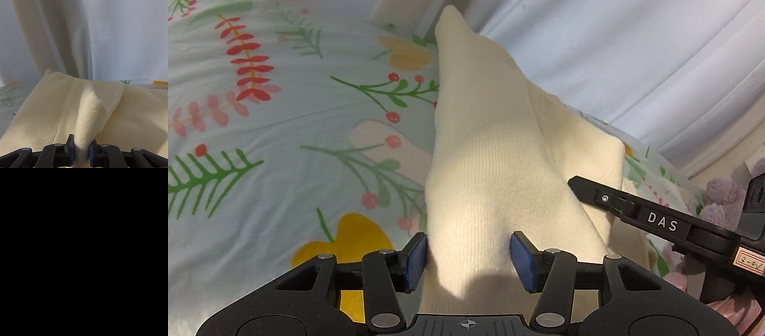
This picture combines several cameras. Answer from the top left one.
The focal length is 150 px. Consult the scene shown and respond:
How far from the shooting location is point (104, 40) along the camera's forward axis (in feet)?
1.052

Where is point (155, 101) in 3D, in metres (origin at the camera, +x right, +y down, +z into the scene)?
(0.126, 0.028, 0.240)

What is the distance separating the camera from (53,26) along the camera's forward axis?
0.318 m

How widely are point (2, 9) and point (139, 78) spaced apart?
386 millimetres

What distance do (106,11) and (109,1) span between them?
0.077ft

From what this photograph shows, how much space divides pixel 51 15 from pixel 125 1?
6.23 inches

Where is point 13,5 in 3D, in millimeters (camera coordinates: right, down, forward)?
(-153, -183, 273)

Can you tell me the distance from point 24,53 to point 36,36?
0.235ft

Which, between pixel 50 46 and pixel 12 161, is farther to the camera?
pixel 50 46

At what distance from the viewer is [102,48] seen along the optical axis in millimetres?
333

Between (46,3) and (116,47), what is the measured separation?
18.4cm

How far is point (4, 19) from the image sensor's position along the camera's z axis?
31.3 centimetres

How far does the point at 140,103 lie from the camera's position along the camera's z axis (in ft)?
0.783

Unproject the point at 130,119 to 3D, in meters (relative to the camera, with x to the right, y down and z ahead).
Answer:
(0.072, 0.052, 0.213)

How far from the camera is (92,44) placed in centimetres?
33.4

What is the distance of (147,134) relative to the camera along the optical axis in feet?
0.589

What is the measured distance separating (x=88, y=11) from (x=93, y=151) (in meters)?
0.280

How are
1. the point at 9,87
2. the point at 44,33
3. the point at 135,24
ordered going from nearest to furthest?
the point at 135,24, the point at 44,33, the point at 9,87

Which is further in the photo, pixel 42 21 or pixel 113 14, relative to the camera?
pixel 42 21

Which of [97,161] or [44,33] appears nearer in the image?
[97,161]

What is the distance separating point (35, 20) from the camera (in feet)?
0.990

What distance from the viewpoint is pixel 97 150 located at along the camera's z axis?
9.3cm

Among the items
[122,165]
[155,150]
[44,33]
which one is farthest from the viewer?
[44,33]
